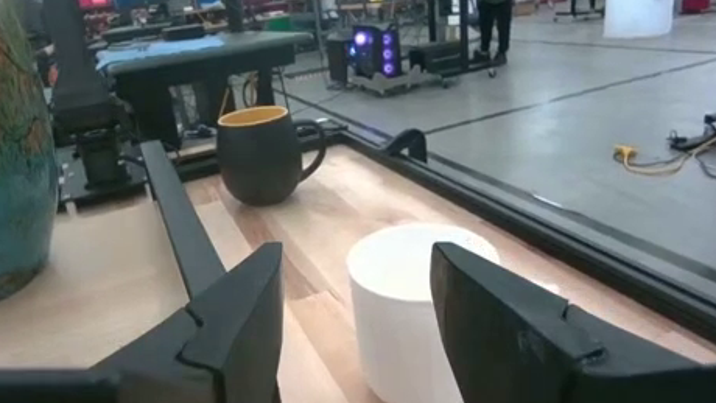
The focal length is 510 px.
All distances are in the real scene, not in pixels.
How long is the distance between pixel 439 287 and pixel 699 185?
303.2 cm

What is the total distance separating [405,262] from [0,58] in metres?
0.233

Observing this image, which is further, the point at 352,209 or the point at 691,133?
the point at 691,133

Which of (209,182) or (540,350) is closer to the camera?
(540,350)

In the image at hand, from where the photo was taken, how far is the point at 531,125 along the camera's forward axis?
3604 mm

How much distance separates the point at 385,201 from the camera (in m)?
0.610

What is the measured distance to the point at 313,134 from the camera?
83.3cm

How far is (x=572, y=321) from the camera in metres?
0.072

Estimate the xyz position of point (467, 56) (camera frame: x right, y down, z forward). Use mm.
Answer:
(1057, -1413, 4954)

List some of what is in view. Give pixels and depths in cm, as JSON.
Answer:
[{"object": "yellow-lined mug", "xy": [263, 154], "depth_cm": 58.3}]

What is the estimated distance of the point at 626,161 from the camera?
116.11 inches

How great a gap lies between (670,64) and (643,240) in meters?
3.158

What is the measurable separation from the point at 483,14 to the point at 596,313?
4.933 metres

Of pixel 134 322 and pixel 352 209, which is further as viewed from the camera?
pixel 352 209

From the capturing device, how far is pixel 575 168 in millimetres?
2930

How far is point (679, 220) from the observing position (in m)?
2.372

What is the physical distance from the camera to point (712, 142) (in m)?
3.036

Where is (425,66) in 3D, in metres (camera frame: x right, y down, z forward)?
(0.641, -1.305, 4.863)
